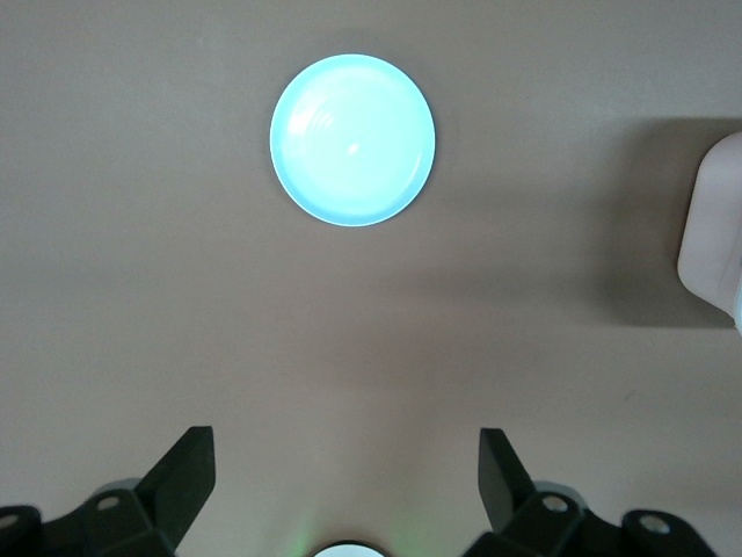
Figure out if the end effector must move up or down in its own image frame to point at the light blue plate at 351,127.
up
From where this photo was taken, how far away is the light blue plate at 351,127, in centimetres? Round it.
51 cm
